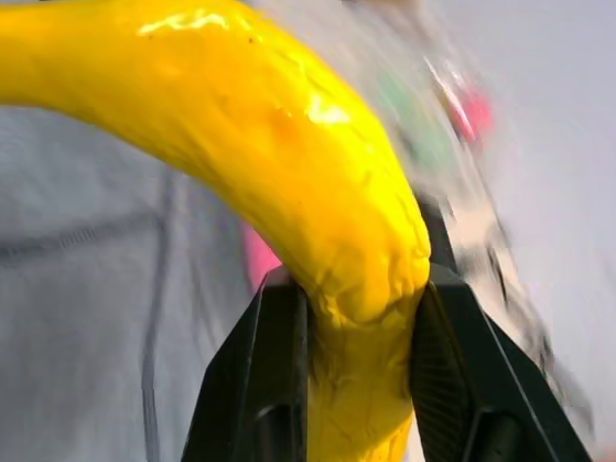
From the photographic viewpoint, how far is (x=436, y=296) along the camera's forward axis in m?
0.073

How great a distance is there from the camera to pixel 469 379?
62 mm

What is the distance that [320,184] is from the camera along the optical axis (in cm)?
6.5

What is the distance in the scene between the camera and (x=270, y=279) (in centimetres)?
7.9

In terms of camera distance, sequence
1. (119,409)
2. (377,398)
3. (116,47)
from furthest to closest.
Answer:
(119,409), (377,398), (116,47)

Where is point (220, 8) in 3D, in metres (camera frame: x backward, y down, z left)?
(-0.060, -0.031, 0.012)

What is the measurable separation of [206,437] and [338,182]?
0.040m

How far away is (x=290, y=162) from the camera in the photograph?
6.4 cm

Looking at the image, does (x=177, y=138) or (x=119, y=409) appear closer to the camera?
(x=177, y=138)

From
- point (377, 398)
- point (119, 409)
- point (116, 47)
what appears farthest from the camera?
point (119, 409)

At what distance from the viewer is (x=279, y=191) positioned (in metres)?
0.066

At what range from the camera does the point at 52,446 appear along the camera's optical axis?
0.150 meters

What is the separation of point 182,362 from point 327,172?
6.75 inches

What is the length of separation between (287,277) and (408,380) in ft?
0.105

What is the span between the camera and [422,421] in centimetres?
7.9

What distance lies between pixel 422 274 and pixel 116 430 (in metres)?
0.156

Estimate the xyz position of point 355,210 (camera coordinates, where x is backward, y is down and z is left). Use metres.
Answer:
(-0.067, -0.003, -0.007)

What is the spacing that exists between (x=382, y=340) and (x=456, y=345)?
0.016m

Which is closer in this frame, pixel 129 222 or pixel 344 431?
pixel 344 431

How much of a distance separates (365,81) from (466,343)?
422 millimetres

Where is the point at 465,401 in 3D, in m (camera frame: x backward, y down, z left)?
(-0.061, 0.024, -0.022)

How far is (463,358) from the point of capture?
0.210ft

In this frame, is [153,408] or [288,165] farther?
[153,408]
